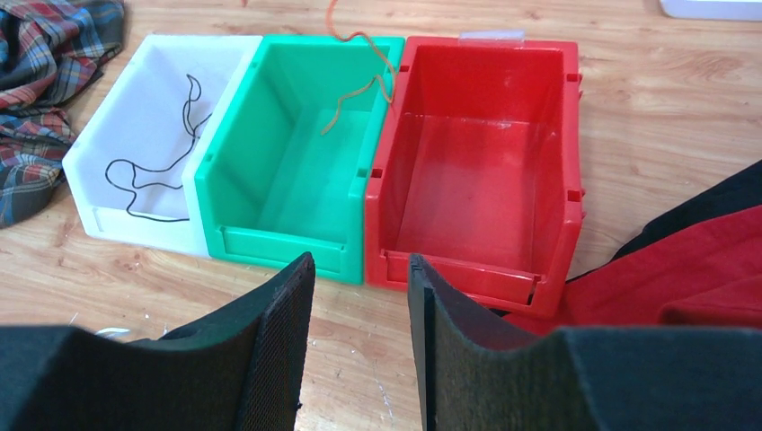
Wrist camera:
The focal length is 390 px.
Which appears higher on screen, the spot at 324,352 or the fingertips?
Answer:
The fingertips.
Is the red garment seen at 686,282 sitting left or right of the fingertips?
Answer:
Right.
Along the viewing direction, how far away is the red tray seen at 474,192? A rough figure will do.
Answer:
Roughly 31 cm.
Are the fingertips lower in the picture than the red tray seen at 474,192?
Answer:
Yes.
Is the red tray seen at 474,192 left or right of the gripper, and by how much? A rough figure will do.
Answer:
Right 8 cm.
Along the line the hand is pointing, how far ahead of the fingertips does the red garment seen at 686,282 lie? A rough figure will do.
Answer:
Roughly 4 cm.
